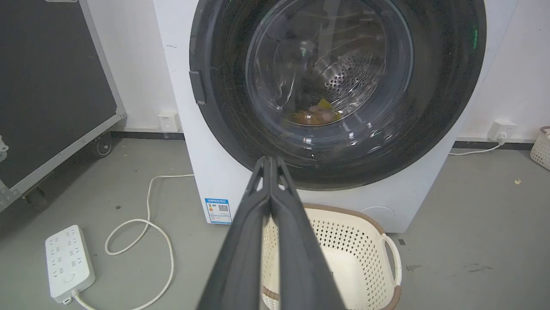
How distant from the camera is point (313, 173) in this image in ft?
1.533

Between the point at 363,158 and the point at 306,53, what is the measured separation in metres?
0.243

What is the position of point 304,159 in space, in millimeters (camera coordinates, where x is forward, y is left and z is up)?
(461, -65, -20)

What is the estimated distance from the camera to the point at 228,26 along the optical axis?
346mm

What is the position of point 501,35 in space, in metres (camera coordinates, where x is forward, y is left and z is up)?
(0.327, -0.384, 0.194)

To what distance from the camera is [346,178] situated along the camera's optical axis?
1.519 ft

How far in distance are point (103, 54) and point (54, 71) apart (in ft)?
0.850

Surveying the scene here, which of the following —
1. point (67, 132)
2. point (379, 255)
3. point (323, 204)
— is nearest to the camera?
point (379, 255)

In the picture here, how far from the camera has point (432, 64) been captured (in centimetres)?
34.4

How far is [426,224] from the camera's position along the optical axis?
683 mm

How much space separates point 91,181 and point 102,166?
0.372 feet

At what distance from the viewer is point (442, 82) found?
0.349 m

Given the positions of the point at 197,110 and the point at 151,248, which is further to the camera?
the point at 151,248

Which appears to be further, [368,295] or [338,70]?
[368,295]

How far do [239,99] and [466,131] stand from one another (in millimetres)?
1182

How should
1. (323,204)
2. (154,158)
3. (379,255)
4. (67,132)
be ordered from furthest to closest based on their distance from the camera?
(154,158), (67,132), (323,204), (379,255)

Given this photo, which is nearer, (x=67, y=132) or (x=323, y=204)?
(x=323, y=204)

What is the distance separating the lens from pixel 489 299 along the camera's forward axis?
48.7 centimetres

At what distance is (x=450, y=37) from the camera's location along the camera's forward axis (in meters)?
0.318

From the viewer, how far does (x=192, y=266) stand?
1.893ft

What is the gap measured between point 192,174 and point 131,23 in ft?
2.253

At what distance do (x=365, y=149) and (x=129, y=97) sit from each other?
1.143 metres

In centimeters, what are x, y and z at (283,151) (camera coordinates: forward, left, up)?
(46.1, -2.1, -0.4)
